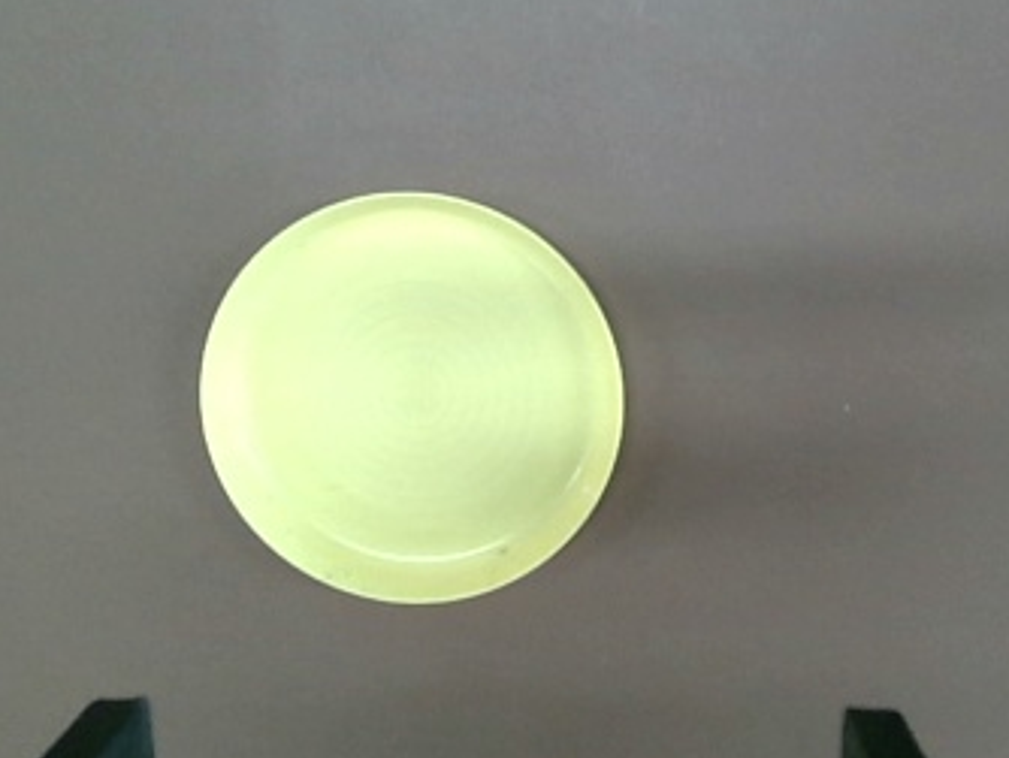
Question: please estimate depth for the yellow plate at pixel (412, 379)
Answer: Depth: 52.3 centimeters.

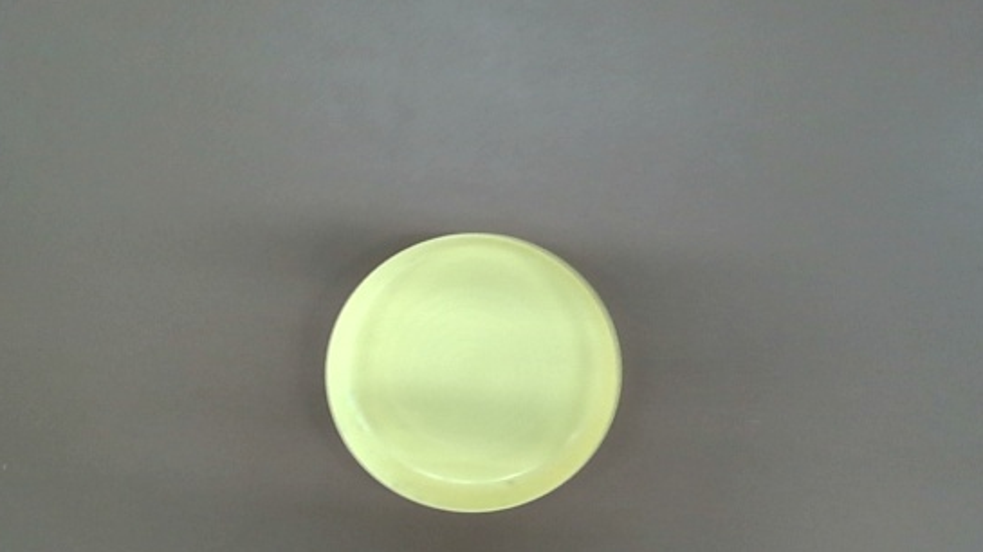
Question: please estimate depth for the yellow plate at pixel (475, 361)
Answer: Depth: 45.3 centimeters.

